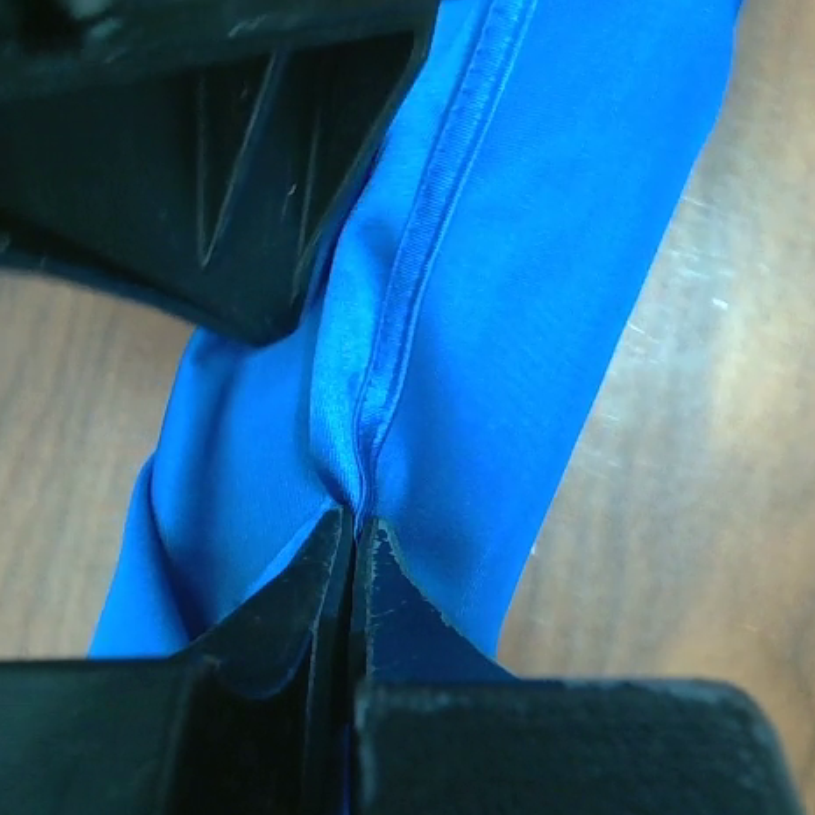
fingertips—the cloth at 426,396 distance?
About 3.3 cm from the cloth at 426,396.

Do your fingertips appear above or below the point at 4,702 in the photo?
In the photo, the fingertips are above the point at 4,702.

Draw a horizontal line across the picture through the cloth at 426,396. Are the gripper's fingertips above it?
No.

